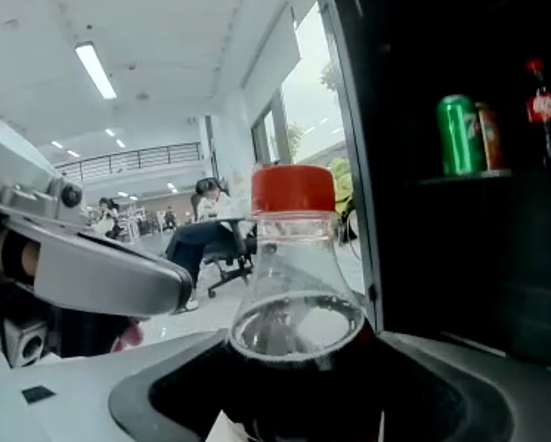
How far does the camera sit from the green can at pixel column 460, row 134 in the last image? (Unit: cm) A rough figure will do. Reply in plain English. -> Looking through the camera, the green can at pixel column 460, row 134 in the last image is about 23 cm away.
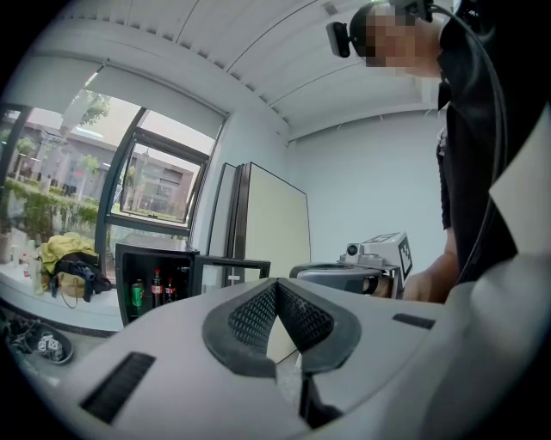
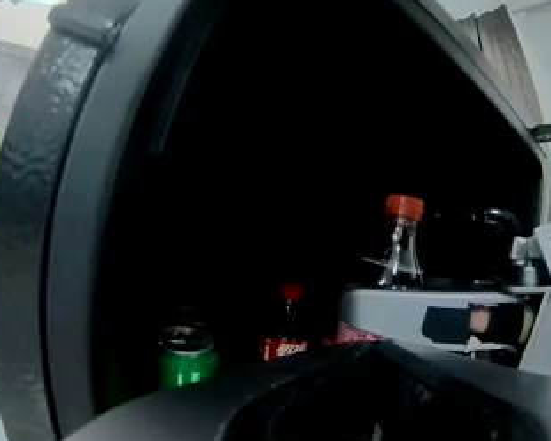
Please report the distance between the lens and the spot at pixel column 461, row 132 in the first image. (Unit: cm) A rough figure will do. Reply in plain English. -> As far as I can tell, the spot at pixel column 461, row 132 in the first image is 23 cm from the camera.
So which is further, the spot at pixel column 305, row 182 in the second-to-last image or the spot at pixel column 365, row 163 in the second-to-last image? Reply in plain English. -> Looking at the spot at pixel column 305, row 182 in the second-to-last image and the spot at pixel column 365, row 163 in the second-to-last image, the one further back is the spot at pixel column 305, row 182 in the second-to-last image.
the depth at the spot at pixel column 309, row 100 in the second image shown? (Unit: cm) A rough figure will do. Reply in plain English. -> Seen from the camera, the spot at pixel column 309, row 100 in the second image shown lies at a depth of 130 cm.
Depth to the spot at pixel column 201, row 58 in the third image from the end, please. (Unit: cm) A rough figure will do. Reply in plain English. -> In camera coordinates, the spot at pixel column 201, row 58 in the third image from the end has a depth of 267 cm.
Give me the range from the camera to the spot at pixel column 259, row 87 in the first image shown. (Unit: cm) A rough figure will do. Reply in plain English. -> The image puts the spot at pixel column 259, row 87 in the first image shown at a depth of 253 cm.
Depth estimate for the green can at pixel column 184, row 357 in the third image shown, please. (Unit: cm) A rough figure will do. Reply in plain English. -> The image puts the green can at pixel column 184, row 357 in the third image shown at a depth of 22 cm.
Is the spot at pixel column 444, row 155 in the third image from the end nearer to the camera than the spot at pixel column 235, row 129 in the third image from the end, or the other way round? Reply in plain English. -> Of the spot at pixel column 235, row 129 in the third image from the end and the spot at pixel column 444, row 155 in the third image from the end, nearest the camera position is the spot at pixel column 444, row 155 in the third image from the end.
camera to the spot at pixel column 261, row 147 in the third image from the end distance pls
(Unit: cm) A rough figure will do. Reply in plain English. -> The camera depth at the spot at pixel column 261, row 147 in the third image from the end is 310 cm.
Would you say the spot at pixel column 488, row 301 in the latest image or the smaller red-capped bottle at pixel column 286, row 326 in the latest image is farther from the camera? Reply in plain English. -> Depth comparison of the spot at pixel column 488, row 301 in the latest image and the smaller red-capped bottle at pixel column 286, row 326 in the latest image: the farther is the smaller red-capped bottle at pixel column 286, row 326 in the latest image.
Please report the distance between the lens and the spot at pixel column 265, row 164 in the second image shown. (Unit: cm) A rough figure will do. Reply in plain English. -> The spot at pixel column 265, row 164 in the second image shown has a depth from the camera of 160 cm.
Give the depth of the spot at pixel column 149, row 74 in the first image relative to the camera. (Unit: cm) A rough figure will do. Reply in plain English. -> Seen from the camera, the spot at pixel column 149, row 74 in the first image lies at a depth of 271 cm.
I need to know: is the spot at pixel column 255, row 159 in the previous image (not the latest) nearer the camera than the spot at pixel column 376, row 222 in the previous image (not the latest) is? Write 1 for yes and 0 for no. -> 0
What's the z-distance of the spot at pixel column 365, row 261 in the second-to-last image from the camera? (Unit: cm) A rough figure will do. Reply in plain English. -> Looking through the camera, the spot at pixel column 365, row 261 in the second-to-last image is about 17 cm away.
